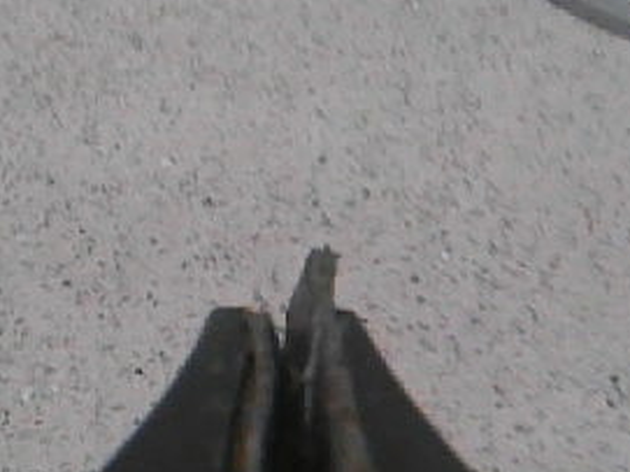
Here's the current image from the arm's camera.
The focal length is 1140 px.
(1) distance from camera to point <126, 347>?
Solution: 312mm
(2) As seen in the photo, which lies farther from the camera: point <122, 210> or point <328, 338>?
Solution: point <122, 210>
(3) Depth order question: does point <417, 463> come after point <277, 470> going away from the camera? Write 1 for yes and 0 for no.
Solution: 0
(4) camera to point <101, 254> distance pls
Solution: 333mm
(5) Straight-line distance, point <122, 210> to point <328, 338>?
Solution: 240mm
